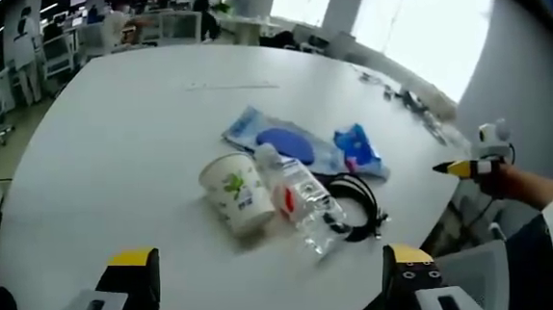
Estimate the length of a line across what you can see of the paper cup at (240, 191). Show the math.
Actual size ≈ 6.2 cm
Edge pixels: (213, 205), (262, 182)
Size in the image = √((262 − 213)² + (205 − 182)²) = 54 px
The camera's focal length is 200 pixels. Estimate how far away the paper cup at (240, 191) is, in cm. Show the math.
Distance from the camera = focal length × actual size / size in the image = 200 × 6.2 / 54 = 23.0 cm
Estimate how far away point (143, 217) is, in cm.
22.0
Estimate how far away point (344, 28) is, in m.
2.340
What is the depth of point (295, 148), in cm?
36.6
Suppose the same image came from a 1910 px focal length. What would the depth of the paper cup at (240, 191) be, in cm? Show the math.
Distance from the camera = focal length × actual size / size in the image = 1910 × 6.2 / 54 = 219.3 cm
